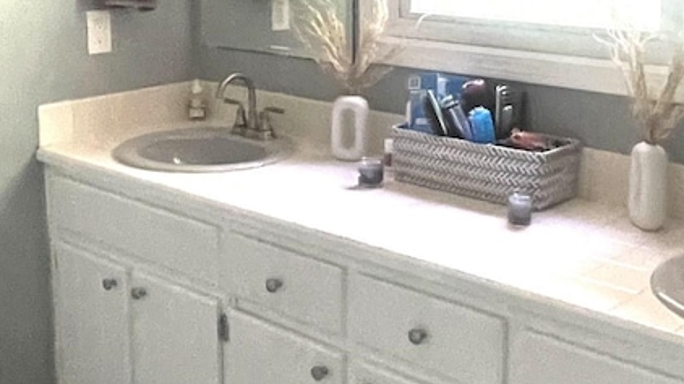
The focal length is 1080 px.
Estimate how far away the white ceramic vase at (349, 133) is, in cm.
274.6
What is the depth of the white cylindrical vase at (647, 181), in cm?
218.8
